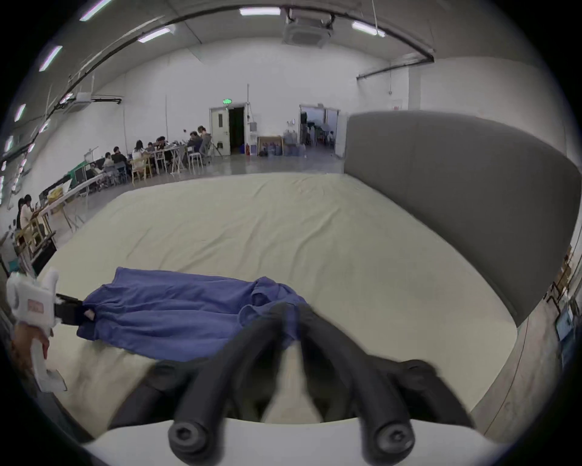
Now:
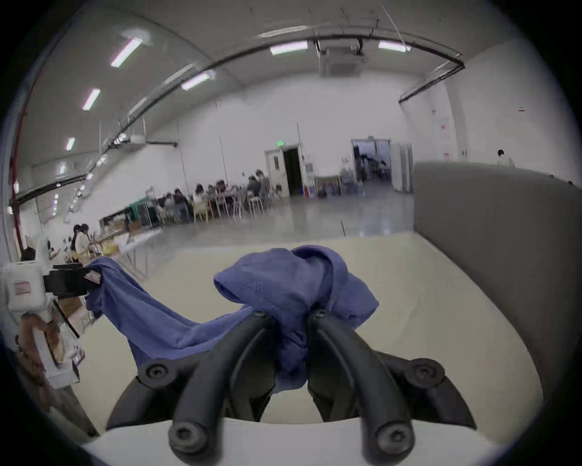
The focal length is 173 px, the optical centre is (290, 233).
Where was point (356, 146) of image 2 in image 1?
[304, 113]
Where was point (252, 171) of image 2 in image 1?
[194, 128]
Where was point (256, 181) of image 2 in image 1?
[197, 137]
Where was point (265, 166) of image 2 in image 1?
[209, 123]
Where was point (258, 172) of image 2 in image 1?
[201, 128]
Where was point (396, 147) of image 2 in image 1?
[344, 117]
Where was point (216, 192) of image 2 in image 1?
[155, 148]
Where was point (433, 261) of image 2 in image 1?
[358, 191]
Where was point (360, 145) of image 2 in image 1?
[308, 112]
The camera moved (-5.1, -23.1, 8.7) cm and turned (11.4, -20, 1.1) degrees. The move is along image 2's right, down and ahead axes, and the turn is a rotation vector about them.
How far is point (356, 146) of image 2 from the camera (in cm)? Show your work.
In image 1: (304, 113)
Lens distortion: too large to triangulate
Estimated depth ≈ 687.3 cm
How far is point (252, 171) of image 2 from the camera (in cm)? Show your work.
In image 1: (194, 128)
Lens distortion: too large to triangulate
Estimated depth ≈ 750.3 cm
